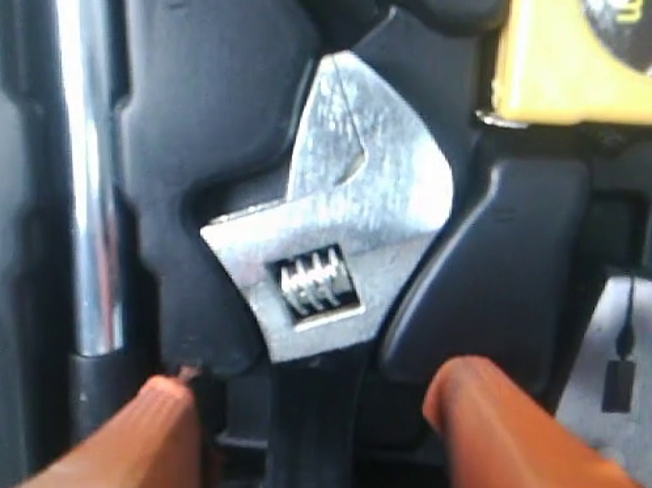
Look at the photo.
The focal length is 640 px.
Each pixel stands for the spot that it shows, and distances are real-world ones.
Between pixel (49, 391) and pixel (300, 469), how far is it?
Approx. 60 millimetres.
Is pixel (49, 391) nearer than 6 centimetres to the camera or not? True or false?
False.
